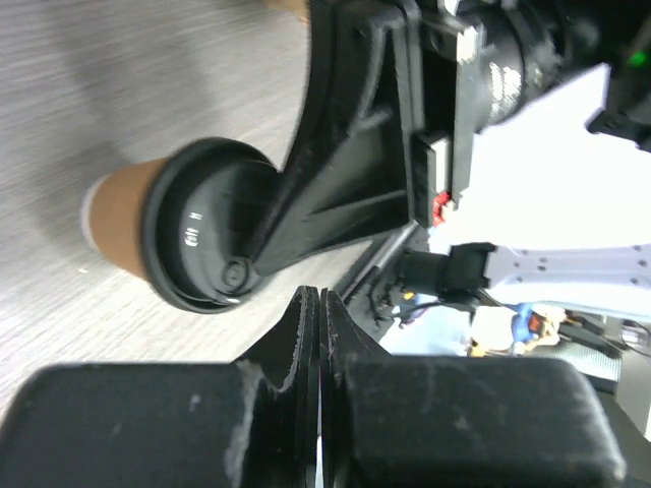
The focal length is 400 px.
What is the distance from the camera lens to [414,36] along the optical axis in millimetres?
132

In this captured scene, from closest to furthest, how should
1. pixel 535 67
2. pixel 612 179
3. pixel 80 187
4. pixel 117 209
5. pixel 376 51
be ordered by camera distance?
pixel 376 51 < pixel 535 67 < pixel 117 209 < pixel 80 187 < pixel 612 179

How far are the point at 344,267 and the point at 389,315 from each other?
0.443 ft

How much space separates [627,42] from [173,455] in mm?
235

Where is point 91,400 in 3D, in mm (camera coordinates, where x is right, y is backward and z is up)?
(-19, -32, -12)

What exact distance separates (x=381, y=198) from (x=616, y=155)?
0.668 metres

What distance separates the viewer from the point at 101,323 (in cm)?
24.8

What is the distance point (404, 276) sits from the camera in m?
0.579

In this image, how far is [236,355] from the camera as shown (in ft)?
1.141

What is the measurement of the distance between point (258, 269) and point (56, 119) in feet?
0.468

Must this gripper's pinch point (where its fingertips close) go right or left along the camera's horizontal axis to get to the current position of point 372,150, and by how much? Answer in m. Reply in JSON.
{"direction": "right", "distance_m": 0.023}

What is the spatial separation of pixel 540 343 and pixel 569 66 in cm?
102.8

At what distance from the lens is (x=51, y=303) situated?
223 mm

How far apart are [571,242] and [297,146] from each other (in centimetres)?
78.2

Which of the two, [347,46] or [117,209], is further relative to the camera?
[117,209]

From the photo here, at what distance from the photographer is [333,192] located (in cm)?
17.8

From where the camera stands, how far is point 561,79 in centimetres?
17.8

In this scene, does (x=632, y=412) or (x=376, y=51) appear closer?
(x=376, y=51)

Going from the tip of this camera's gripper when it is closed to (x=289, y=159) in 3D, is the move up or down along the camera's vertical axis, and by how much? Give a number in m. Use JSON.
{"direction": "up", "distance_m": 0.058}

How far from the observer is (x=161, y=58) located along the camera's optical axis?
262 millimetres

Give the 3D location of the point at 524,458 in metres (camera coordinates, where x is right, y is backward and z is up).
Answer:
(0.015, -0.030, -0.016)

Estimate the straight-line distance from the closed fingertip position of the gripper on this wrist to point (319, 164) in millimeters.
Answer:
55

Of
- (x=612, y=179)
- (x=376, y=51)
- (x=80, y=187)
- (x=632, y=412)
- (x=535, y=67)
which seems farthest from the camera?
(x=632, y=412)

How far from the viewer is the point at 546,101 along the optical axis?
25.87 inches

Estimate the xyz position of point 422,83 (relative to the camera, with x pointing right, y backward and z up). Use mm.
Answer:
(36, -148, 60)

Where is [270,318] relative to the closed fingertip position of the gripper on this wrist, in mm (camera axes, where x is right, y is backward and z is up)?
(-50, -230, -51)

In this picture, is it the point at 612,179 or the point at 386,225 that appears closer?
the point at 386,225
